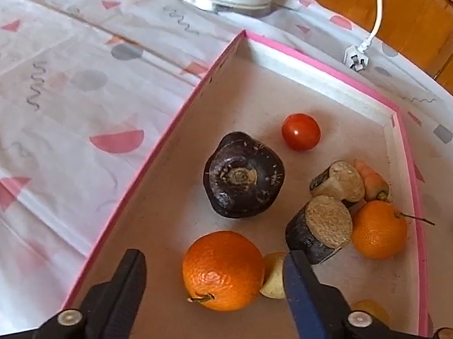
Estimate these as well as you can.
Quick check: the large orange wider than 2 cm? yes
